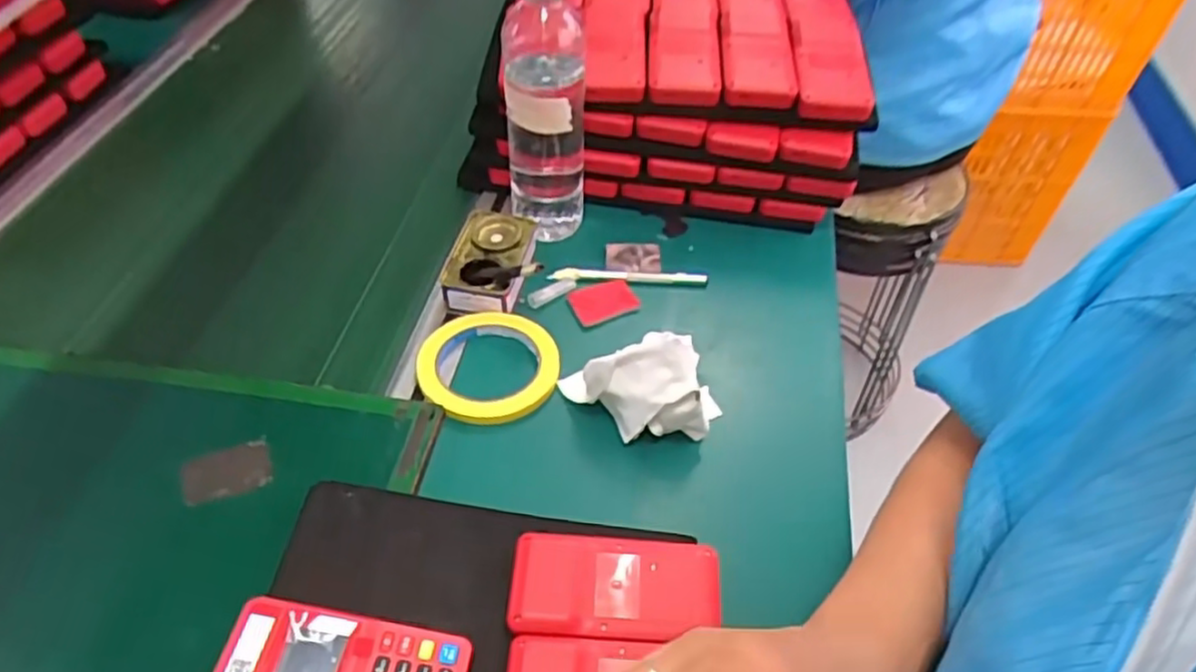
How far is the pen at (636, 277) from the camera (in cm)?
62.6
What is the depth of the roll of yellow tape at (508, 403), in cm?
54.7
